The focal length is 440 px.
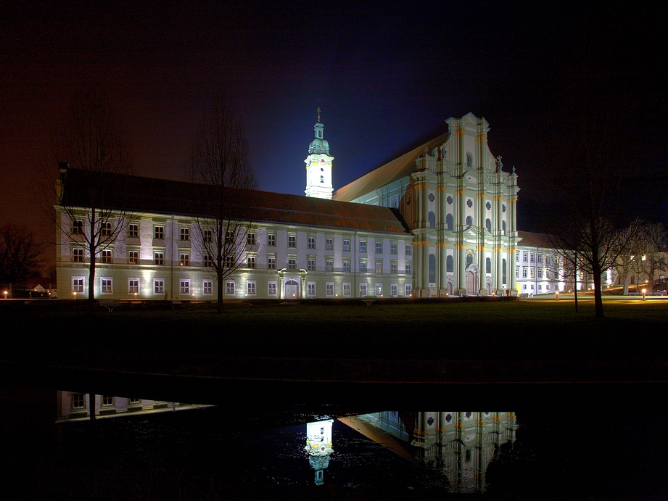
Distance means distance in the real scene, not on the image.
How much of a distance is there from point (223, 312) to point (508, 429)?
2387 centimetres

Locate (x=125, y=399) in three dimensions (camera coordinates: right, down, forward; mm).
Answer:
(-4373, 3129, 9282)

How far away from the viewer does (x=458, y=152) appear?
68.1 meters

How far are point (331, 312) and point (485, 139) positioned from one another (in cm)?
5335

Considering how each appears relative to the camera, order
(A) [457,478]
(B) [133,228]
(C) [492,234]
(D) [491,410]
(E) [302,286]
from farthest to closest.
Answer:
1. (C) [492,234]
2. (E) [302,286]
3. (B) [133,228]
4. (D) [491,410]
5. (A) [457,478]

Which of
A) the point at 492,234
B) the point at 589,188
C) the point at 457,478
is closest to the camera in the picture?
the point at 457,478

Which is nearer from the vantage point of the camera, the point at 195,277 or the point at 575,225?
the point at 575,225

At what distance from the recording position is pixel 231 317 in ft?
77.2

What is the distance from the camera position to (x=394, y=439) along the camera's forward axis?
684cm

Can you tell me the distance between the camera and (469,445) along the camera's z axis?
654 centimetres

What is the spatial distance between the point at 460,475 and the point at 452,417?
244cm

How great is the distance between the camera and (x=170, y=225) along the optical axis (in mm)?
47943

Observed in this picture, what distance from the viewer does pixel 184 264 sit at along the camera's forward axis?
4839 cm

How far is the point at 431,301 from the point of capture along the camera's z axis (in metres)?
44.6

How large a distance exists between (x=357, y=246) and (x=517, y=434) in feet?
174

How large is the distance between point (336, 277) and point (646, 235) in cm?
4619

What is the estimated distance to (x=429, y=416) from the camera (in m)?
7.98

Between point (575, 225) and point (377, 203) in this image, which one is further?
point (377, 203)

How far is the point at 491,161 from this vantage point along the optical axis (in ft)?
233

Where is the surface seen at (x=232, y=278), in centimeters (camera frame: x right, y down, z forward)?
(-1135, 316, 4943)

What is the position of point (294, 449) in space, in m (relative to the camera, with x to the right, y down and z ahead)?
(-0.56, 2.87, 6.36)

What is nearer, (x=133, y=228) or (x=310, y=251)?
(x=133, y=228)

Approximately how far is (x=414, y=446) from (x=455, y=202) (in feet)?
210
